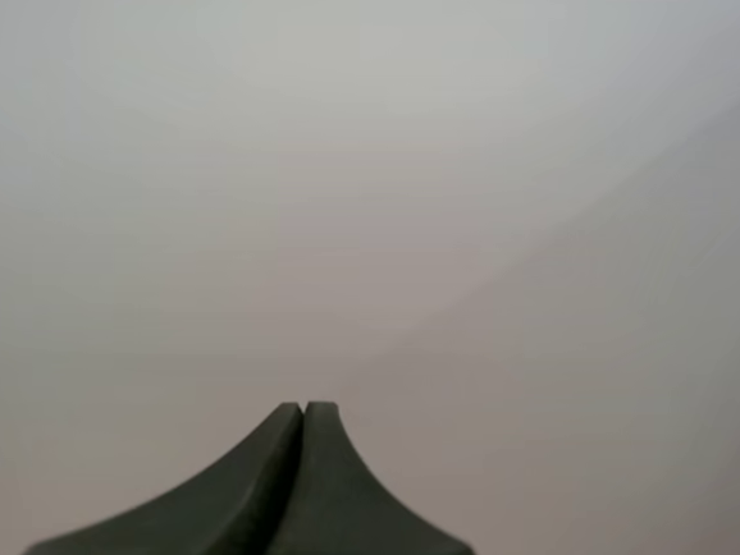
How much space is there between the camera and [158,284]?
49.0cm

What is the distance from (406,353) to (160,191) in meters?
0.284

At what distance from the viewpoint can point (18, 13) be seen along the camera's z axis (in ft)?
1.510

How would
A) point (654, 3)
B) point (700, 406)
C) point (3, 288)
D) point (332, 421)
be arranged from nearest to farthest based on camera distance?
point (332, 421), point (654, 3), point (700, 406), point (3, 288)

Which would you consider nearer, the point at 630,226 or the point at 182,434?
the point at 630,226

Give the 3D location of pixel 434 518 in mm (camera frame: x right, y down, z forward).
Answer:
(65, 245, 496)

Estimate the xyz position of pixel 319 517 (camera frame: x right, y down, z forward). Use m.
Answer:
(-0.007, 0.031, 0.064)

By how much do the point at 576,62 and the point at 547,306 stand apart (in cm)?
21.6

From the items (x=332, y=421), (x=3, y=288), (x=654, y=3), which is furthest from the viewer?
(x=3, y=288)

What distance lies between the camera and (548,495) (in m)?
0.482

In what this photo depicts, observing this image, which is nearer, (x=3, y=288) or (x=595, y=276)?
(x=595, y=276)

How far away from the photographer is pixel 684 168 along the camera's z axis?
0.435 meters

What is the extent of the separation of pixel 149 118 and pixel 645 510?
0.607m

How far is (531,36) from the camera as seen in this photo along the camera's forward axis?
0.432 meters

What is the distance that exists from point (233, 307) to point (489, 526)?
337 mm

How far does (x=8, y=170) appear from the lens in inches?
19.03

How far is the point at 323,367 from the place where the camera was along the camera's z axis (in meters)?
0.488

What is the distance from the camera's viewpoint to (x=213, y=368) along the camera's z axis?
497mm

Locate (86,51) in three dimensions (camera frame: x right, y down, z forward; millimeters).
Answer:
(-265, -211, 461)

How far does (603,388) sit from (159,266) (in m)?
0.444

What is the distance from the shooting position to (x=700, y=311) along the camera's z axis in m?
0.448

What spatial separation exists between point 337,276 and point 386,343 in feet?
0.261
